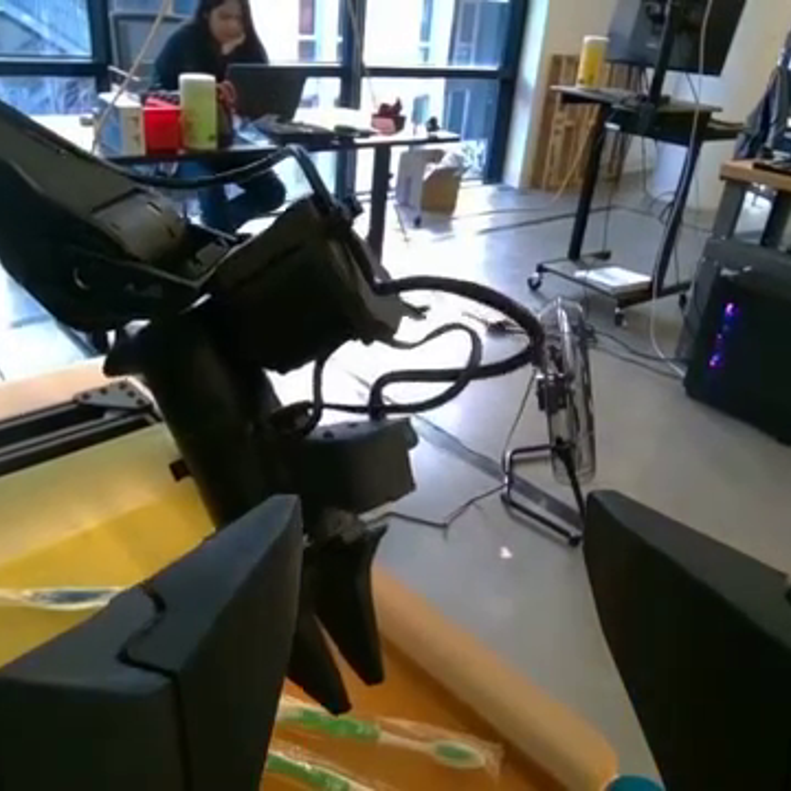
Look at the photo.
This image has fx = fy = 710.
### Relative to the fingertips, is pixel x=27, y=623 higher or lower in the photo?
lower

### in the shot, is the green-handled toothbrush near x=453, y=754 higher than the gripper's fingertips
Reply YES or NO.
NO

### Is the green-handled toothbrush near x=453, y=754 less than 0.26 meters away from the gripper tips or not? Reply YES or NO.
NO

